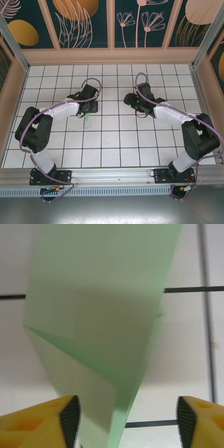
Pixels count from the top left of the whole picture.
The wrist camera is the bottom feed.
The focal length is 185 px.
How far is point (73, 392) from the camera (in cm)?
13.5
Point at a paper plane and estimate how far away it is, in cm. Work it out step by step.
Pixel: (103, 317)
Edges: (25, 311), (153, 340)
Span in the image = sqrt((153 - 25)^2 + (340 - 311)^2) = 131 px
Actual span ≈ 10.0 cm
Depth = focal length * actual span / span in the image = 185 * 10.0 / 131 = 14.1 cm
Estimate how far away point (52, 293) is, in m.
0.14
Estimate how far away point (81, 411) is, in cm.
13.4
